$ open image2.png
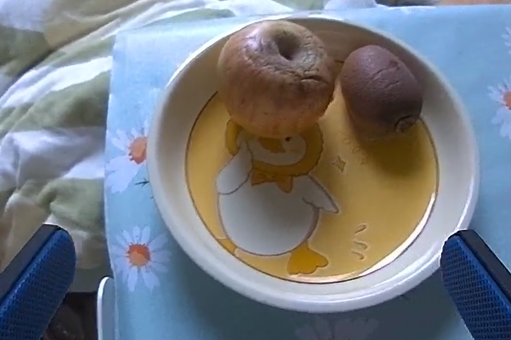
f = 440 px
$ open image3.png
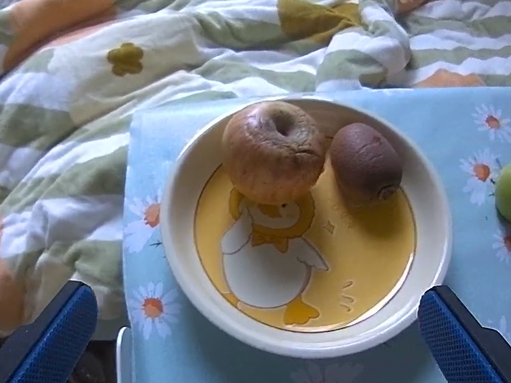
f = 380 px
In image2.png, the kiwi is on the right.
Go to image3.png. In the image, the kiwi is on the right.
